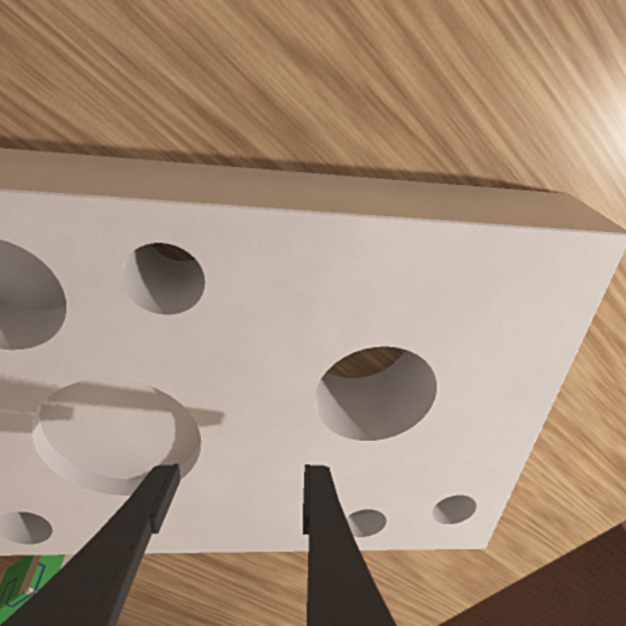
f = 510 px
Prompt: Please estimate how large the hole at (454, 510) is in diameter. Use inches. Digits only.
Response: 0.7

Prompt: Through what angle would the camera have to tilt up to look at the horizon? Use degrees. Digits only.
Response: 58

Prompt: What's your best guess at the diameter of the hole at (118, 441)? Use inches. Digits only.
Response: 2.1

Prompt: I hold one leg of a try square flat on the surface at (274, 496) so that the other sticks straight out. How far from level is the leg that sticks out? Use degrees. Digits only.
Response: 90

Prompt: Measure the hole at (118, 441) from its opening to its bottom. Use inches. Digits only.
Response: 0.3

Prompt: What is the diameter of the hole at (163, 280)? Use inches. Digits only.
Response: 0.9

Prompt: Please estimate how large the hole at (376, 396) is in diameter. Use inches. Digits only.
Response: 1.6

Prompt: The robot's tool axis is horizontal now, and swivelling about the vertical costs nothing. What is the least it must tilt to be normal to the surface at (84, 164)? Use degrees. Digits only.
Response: 0

